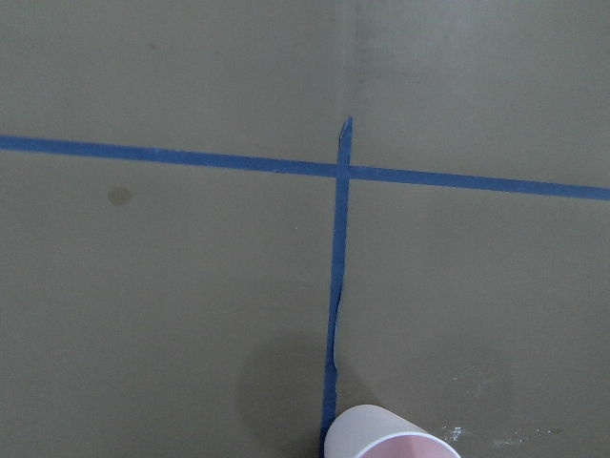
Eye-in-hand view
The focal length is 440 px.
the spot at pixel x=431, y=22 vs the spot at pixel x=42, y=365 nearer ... spot at pixel x=42, y=365
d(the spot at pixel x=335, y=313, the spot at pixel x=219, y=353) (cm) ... 8.4
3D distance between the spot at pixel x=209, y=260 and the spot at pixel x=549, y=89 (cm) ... 29.6
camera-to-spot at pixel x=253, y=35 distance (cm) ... 32.2
